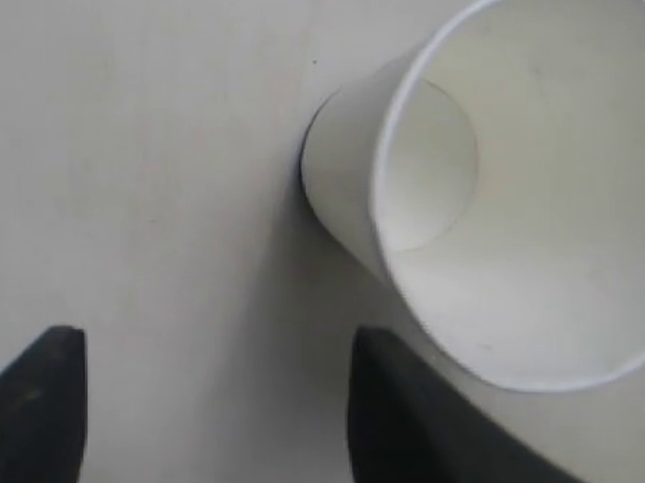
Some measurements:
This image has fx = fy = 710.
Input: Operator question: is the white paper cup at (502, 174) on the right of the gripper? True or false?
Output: True
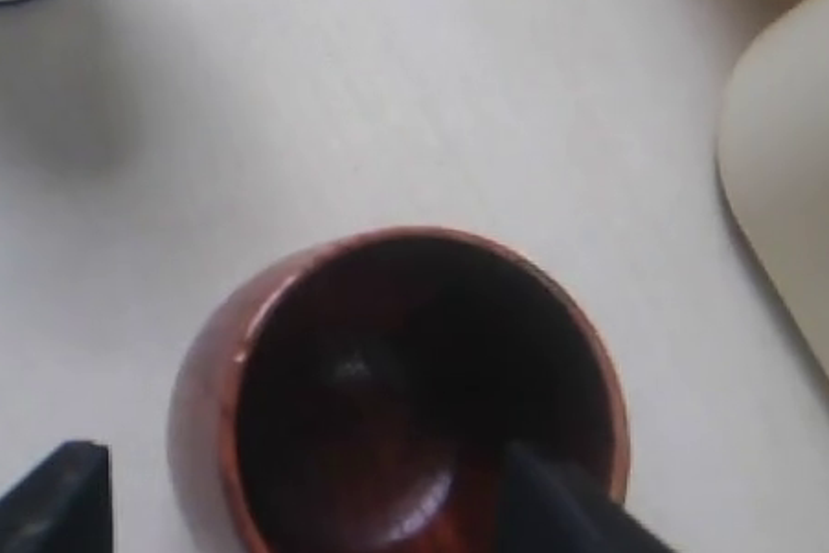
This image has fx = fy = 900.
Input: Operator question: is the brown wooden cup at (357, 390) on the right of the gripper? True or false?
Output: True
